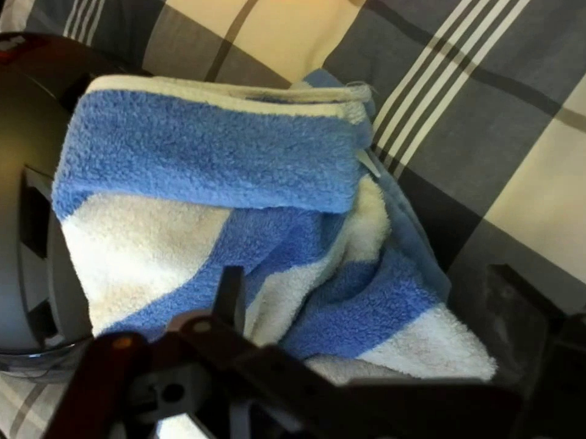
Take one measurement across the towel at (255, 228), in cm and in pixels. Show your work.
Physical size ≈ 21.4 cm
Endpoints: (64, 233), (419, 224)
Apparent size = √((419 − 64)² + (233 − 224)²) = 355 px
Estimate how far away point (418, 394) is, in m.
0.093
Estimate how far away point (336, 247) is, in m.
0.281
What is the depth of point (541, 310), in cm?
12.6
